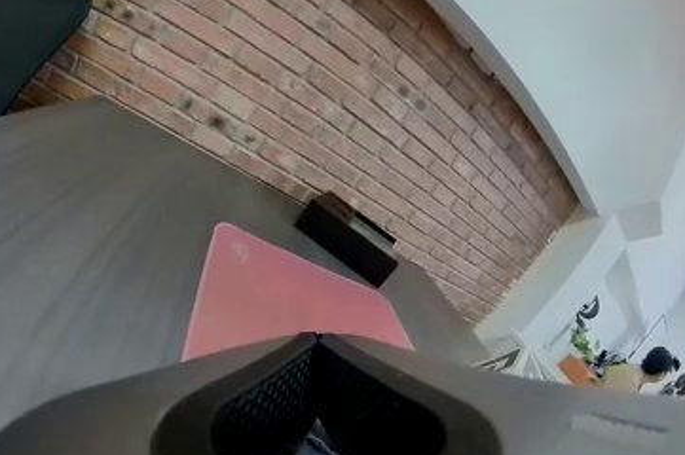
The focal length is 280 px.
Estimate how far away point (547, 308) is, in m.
1.066
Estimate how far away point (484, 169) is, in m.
0.921
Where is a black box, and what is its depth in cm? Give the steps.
Pixel: (331, 222)
Endpoints: (307, 204), (392, 268)
Apparent size = sqrt((392 - 307)**2 + (268 - 204)**2) = 106 px
Physical size ~ 24.1 cm
Distance = focal length * physical size / apparent size = 280 * 24.1 / 106 = 63.7 cm
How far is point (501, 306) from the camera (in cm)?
123.2
